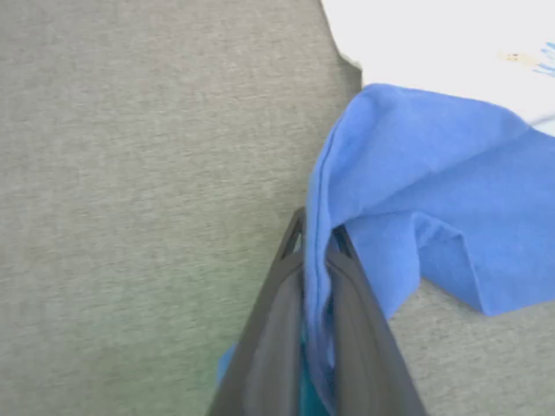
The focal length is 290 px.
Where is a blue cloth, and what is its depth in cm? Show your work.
Position in the image: (514, 213)
Endpoints: (420, 91), (511, 309)
Size in the image = √((511 − 420)² + (309 − 91)²) = 236 px
Actual size ≈ 9.8 cm
Distance = focal length × actual size ÷ size in the image = 290 × 9.8 ÷ 236 = 12.0 cm
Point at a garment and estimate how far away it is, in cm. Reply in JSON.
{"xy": [496, 172], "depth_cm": 12.4}
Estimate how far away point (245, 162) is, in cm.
12.7
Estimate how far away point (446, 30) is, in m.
0.146
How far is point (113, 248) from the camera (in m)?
0.117
